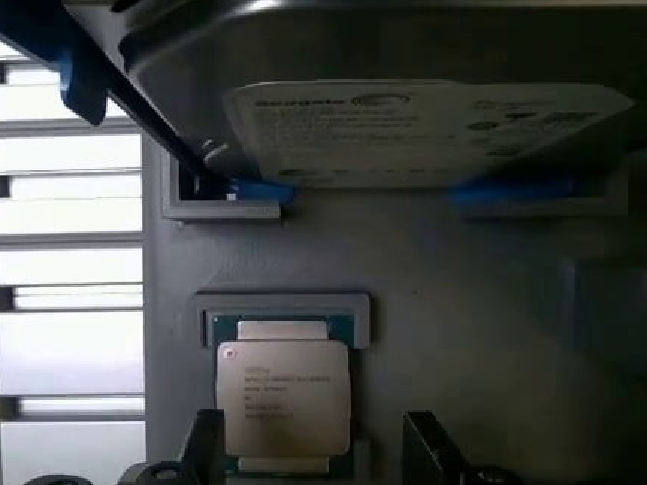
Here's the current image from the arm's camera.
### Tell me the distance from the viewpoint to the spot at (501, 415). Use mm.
202 mm

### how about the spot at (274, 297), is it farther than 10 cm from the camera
yes

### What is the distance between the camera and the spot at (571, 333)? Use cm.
20.3 cm

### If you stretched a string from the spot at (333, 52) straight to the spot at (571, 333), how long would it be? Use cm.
16.8 cm

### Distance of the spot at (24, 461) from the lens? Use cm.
19.8 cm

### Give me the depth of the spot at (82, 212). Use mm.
199 mm

